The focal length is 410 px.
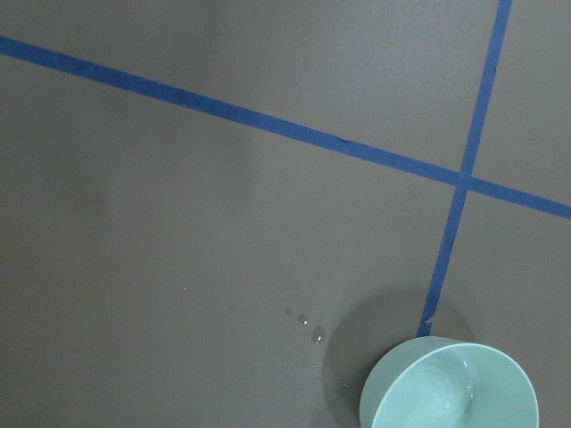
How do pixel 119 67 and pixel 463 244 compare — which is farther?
pixel 463 244

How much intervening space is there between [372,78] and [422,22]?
53mm

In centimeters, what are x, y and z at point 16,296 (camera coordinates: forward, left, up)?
(25.0, 16.3, -4.9)

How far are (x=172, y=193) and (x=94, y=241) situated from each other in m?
0.056

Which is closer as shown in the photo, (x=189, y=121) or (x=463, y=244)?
(x=189, y=121)

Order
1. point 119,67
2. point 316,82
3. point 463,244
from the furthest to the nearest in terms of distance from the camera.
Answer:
1. point 463,244
2. point 316,82
3. point 119,67

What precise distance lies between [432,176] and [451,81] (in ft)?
0.219

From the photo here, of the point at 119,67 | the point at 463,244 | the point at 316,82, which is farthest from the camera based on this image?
the point at 463,244

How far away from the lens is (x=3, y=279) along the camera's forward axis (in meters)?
0.248

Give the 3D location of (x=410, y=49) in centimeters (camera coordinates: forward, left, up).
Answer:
(28.1, -8.5, 11.3)

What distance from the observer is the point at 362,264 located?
0.287 meters

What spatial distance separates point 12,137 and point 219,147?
0.395 ft

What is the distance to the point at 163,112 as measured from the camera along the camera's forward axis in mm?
257

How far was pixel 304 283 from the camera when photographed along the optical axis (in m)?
0.281

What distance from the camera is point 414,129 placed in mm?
286

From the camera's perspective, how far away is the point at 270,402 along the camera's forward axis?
0.929 feet

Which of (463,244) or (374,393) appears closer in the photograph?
(374,393)

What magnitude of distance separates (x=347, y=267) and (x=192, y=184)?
0.389ft

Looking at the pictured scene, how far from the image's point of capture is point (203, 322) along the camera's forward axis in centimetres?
27.1

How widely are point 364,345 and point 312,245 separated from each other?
0.267ft

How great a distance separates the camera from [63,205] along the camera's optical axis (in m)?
0.251

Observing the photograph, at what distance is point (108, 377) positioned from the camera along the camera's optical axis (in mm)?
262

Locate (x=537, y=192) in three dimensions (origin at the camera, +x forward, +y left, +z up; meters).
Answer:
(0.307, -0.187, 0.018)
